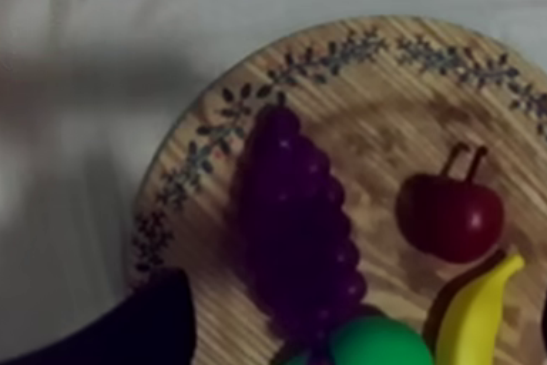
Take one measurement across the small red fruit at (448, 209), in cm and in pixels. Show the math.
Physical size ≈ 5.1 cm
Edges: (438, 174), (464, 261)
Size in pixels = sqrt((464 - 438)^2 + (261 - 174)^2) = 91 px
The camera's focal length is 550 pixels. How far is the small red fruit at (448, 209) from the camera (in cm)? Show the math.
Distance = focal length * physical size / size in pixels = 550 * 5.1 / 91 = 30.8 cm
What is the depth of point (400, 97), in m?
0.325
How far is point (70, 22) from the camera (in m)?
0.286
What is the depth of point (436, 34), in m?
0.326
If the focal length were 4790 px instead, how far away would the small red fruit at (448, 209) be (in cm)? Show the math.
Distance = focal length * physical size / size in pixels = 4790 * 5.1 / 91 = 268.5 cm
